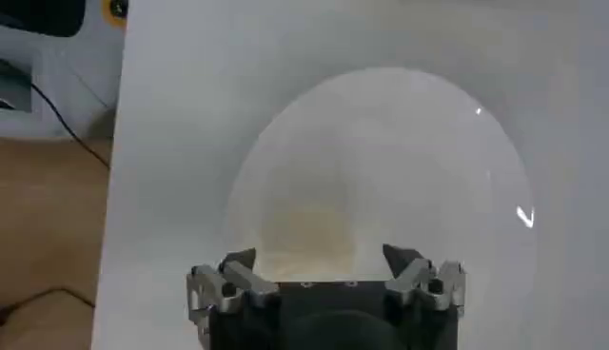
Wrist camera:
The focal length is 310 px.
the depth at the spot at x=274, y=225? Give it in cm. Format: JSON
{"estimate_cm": 26.0}
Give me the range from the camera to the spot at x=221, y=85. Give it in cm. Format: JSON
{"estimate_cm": 25.9}
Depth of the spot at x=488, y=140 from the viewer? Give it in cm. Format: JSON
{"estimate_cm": 30.2}
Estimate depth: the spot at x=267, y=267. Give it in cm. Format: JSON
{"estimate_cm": 26.1}
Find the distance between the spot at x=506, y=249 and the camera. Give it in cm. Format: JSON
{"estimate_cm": 31.7}
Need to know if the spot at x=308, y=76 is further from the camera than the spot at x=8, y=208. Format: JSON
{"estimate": false}
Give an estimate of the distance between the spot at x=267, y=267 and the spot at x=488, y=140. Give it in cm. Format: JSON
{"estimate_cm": 24.3}
